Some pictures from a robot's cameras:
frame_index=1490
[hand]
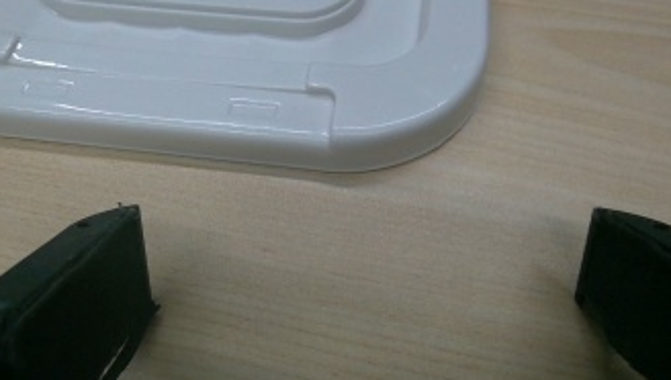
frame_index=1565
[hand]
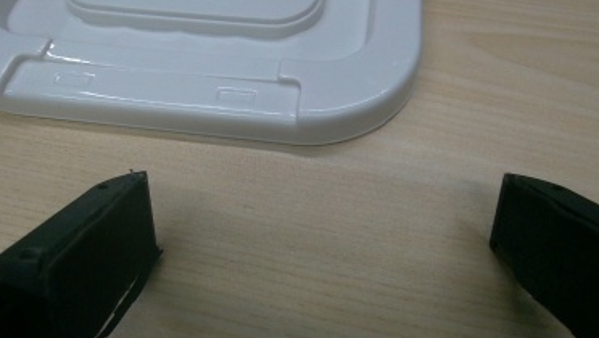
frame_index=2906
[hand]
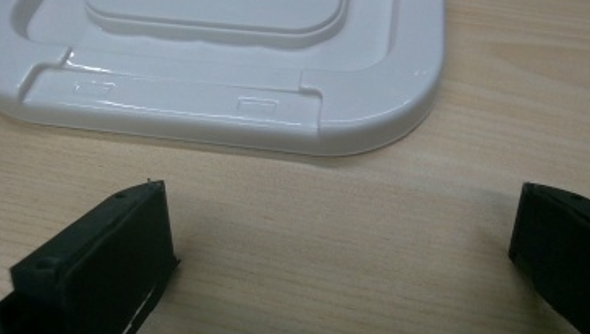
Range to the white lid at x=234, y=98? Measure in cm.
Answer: 10.9 cm
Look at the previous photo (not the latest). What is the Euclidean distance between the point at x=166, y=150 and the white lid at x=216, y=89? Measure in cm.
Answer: 2.5 cm
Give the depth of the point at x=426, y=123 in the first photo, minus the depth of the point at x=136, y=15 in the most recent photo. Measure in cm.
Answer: -2.1 cm
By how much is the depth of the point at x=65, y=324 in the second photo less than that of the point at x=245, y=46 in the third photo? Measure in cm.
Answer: 6.9 cm
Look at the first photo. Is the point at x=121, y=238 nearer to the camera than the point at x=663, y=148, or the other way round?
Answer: The point at x=121, y=238
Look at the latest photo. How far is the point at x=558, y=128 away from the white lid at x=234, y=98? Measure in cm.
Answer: 10.6 cm
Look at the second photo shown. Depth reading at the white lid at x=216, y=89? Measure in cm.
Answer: 10.7 cm
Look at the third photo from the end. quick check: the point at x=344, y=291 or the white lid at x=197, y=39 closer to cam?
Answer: The point at x=344, y=291
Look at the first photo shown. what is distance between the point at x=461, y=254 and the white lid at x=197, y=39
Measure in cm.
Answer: 9.0 cm
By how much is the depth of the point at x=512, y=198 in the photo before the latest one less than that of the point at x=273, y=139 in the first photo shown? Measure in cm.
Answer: 2.6 cm
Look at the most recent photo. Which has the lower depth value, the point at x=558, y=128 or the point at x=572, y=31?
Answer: The point at x=558, y=128
